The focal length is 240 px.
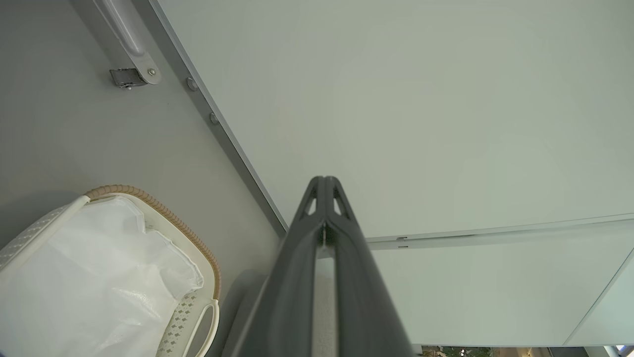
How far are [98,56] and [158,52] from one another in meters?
0.154

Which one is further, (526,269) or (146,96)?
(526,269)

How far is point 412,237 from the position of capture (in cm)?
82.3

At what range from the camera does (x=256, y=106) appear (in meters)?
0.616

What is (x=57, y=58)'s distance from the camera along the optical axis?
1.250 feet

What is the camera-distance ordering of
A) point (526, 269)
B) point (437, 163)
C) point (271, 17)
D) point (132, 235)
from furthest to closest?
point (526, 269) > point (437, 163) > point (271, 17) > point (132, 235)

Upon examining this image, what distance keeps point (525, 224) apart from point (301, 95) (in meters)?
0.746

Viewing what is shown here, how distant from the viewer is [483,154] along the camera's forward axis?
58.5 centimetres

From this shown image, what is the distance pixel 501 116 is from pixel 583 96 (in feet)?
0.489

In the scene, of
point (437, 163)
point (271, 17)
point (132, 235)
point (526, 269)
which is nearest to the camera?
point (132, 235)

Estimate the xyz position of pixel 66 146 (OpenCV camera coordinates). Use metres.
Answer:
(-0.417, -0.040, 0.380)

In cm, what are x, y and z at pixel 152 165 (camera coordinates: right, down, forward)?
(-36.1, -1.1, 52.2)

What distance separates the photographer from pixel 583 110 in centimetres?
47.5

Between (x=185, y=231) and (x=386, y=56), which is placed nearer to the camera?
(x=185, y=231)

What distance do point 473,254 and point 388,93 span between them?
2.133 feet

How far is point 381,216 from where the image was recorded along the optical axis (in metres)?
0.785

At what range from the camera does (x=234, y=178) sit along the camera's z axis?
778 mm

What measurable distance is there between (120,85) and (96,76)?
5.4 cm

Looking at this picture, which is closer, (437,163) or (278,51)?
(278,51)

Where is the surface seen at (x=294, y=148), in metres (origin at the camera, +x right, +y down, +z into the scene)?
(-0.062, -0.063, 0.676)

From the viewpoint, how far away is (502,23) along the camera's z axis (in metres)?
0.420

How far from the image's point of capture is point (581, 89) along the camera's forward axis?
0.453m

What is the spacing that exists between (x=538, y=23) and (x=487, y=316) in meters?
1.153
